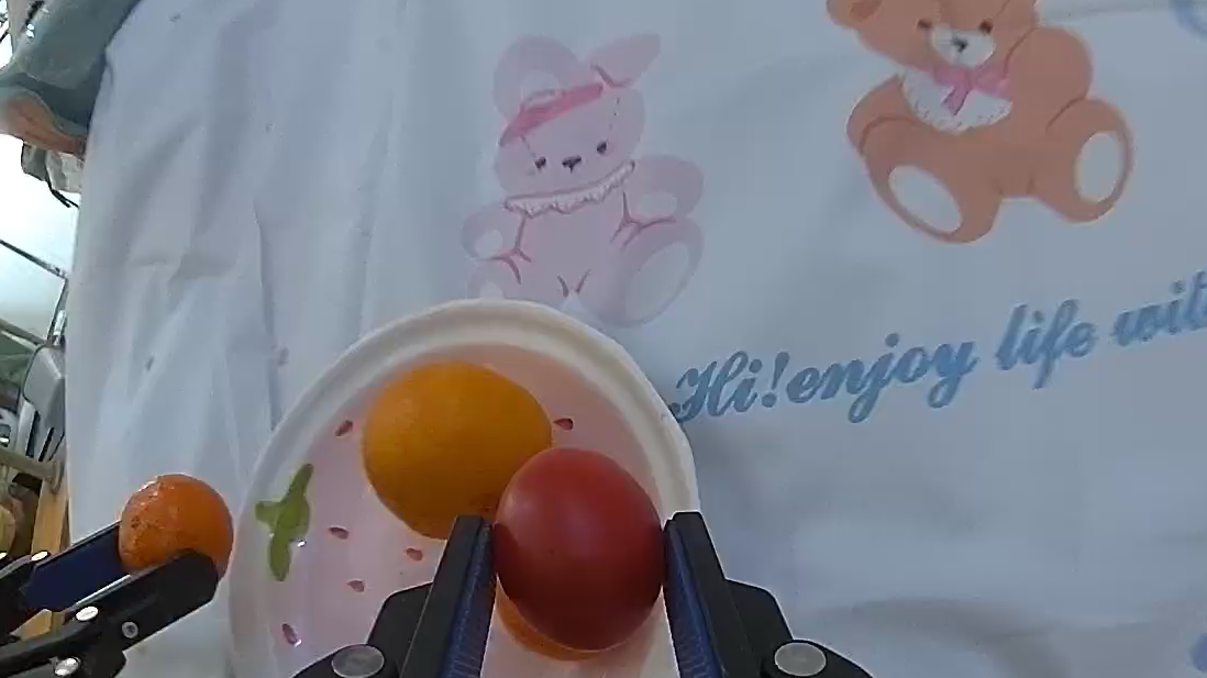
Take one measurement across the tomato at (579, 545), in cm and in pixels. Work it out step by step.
True size ≈ 3.7 cm
Endpoints: (579, 447), (579, 655)
Size in pixels = 655 - 447 = 208 px
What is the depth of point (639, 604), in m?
0.110
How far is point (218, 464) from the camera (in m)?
0.295
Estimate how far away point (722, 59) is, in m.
0.253
